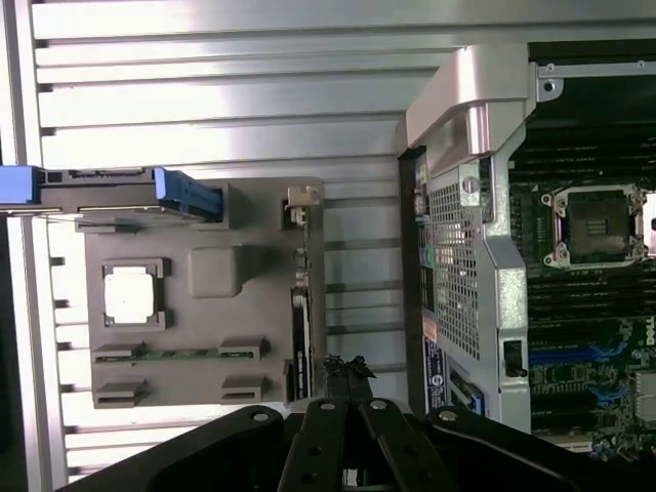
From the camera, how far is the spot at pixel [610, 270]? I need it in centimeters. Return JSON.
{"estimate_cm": 36.7}
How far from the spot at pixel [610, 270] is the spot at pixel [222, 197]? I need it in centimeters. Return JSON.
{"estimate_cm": 35.4}
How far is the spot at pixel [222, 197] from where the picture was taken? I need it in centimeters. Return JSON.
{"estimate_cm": 33.3}
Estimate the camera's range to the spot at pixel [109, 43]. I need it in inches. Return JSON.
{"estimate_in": 14.6}
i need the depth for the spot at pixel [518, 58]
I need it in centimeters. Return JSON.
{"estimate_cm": 20.9}
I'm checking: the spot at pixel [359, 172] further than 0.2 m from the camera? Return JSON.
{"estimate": true}
